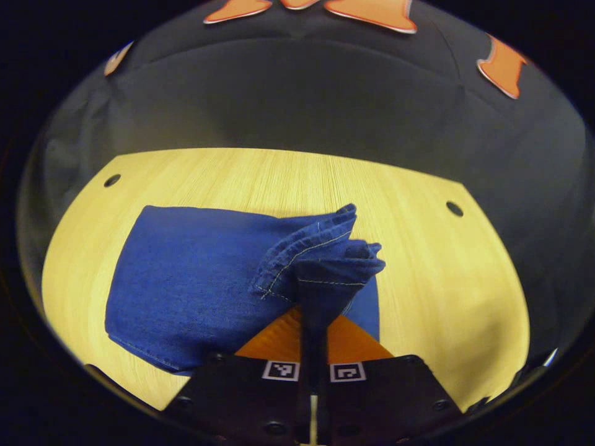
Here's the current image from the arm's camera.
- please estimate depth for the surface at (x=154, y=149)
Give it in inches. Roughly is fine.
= 16
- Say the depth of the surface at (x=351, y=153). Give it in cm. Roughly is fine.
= 43
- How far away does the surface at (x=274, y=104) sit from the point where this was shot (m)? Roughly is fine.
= 0.33
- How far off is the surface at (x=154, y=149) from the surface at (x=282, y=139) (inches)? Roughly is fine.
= 14
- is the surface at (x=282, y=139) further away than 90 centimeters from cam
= no
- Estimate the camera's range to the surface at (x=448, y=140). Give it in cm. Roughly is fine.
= 34
